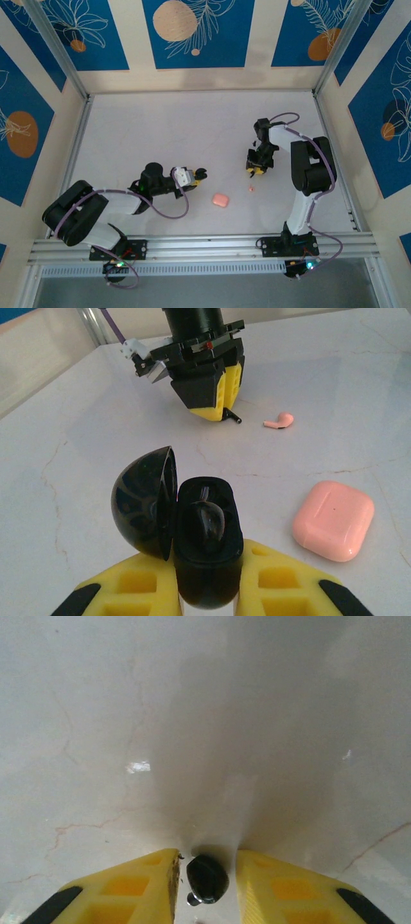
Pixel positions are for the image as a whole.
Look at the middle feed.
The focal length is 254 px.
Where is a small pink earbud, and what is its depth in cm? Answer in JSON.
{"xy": [280, 421], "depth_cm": 27.9}
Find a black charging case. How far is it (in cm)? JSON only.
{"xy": [206, 577], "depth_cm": 6.4}
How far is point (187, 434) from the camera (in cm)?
31.3
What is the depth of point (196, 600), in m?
0.07
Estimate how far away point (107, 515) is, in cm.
24.8
